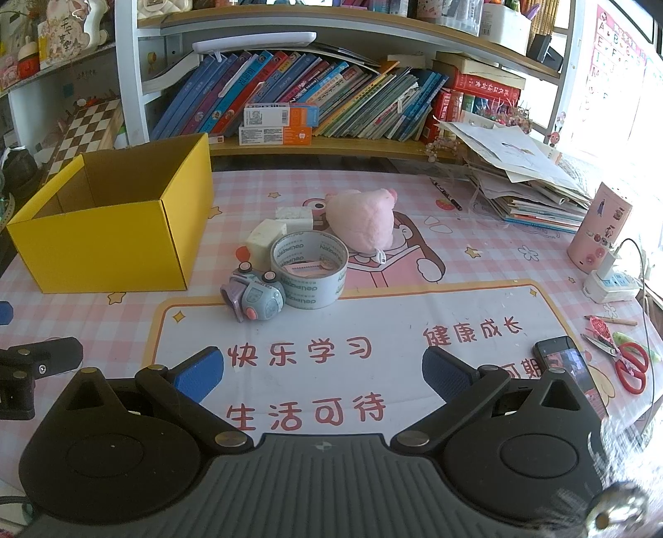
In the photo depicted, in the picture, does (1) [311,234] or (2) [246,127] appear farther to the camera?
(2) [246,127]

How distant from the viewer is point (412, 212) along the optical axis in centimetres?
48.6

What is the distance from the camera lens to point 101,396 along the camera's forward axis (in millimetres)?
62

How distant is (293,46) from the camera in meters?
0.488

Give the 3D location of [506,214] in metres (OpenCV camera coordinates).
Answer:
(0.342, -0.113, 0.492)

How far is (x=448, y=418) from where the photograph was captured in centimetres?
6.2

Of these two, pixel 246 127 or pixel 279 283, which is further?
pixel 246 127

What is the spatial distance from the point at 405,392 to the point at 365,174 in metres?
0.443

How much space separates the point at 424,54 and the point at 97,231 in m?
0.746

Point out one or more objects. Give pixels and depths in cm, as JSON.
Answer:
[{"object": "pink plush toy", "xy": [363, 222], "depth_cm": 35.2}, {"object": "small blue-grey toy", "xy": [255, 300], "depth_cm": 28.2}, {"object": "empty yellow cardboard box", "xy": [112, 244], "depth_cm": 27.0}]

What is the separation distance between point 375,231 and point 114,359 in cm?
32.0

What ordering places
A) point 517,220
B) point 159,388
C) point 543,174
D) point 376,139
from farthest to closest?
point 376,139 → point 517,220 → point 543,174 → point 159,388

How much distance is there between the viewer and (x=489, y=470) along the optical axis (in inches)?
1.65

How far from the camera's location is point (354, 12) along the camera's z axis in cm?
39.2

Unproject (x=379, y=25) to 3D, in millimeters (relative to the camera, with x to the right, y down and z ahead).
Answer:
(120, -522, 478)

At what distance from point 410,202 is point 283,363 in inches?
14.41

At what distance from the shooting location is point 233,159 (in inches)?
24.45

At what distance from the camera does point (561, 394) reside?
6.5 cm
